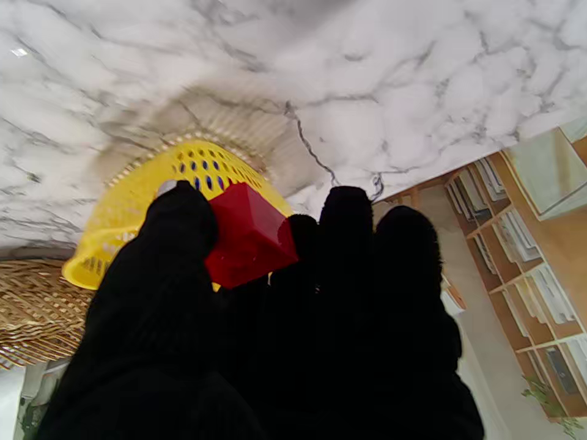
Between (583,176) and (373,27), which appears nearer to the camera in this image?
(373,27)

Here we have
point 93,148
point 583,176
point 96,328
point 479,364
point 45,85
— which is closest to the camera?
point 96,328

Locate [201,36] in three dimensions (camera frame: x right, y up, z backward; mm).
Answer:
(-46, 91, -167)

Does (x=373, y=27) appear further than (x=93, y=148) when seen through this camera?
No

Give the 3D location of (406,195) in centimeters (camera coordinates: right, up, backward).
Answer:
(25.1, 5.3, -77.2)

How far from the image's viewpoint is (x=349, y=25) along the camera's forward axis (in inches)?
7.25

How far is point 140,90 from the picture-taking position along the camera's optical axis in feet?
0.603

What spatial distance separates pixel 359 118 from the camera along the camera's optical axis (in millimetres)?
256

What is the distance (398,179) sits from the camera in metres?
0.364

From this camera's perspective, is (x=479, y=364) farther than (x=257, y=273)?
Yes

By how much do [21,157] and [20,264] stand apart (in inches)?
6.66

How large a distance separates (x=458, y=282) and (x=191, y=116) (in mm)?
642

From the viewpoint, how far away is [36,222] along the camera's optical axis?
27.0cm

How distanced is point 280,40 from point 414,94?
0.115 meters

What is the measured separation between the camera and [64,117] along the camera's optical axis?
18.6 cm

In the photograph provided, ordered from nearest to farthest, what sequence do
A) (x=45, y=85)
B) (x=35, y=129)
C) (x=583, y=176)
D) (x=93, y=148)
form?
1. (x=45, y=85)
2. (x=35, y=129)
3. (x=93, y=148)
4. (x=583, y=176)

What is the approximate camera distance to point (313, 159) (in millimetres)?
293

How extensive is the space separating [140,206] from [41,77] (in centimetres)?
7.9

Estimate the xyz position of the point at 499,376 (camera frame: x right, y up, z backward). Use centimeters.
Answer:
(36.0, -27.4, -59.7)

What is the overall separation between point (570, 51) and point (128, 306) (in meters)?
0.320

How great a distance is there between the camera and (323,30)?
0.182m

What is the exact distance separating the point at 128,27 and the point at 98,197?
0.155 metres

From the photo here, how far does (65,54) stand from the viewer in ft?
0.509
